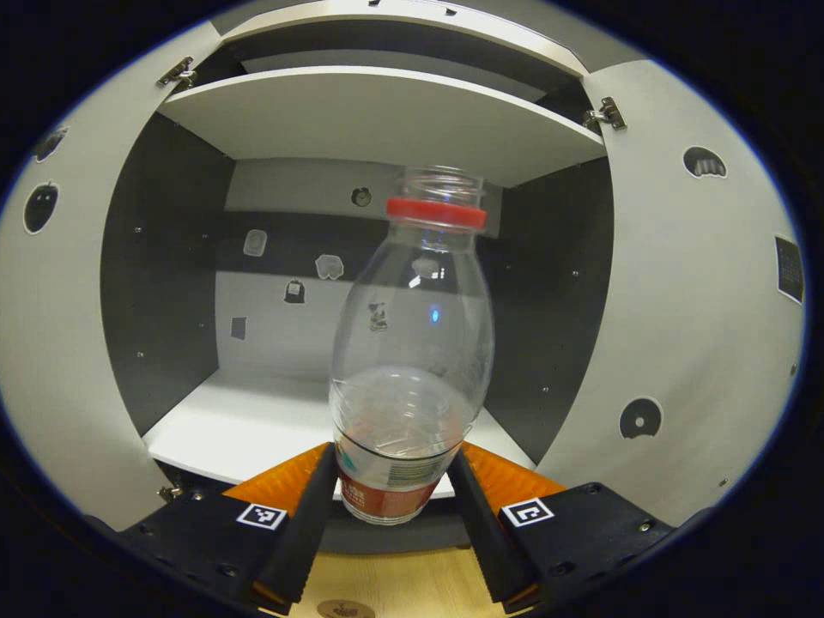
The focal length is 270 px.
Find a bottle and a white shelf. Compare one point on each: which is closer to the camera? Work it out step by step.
Bottle: pixel (407, 360), depth ~ 7.7 cm
White shelf: pixel (248, 425), depth ~ 30.7 cm
Comparison: 7.7 < 30.7
Closer to the camera: bottle
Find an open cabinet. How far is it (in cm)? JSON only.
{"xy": [377, 112], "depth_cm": 22.9}
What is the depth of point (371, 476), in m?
0.096
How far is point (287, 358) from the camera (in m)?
0.470
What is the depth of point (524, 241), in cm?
37.6
